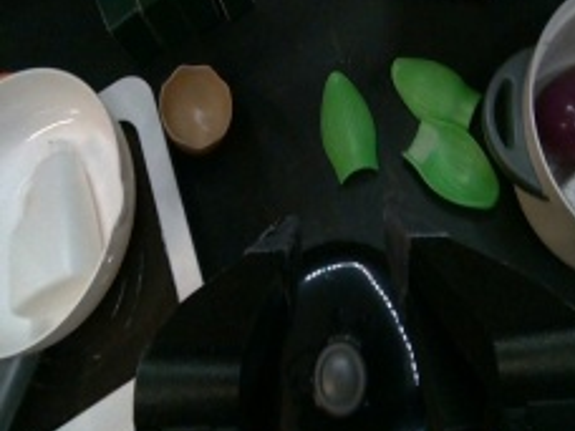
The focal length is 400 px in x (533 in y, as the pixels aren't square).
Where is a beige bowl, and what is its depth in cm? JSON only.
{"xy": [195, 107], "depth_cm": 26.7}
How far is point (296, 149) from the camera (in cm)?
26.4
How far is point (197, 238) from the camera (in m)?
0.249
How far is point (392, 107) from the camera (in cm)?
26.3
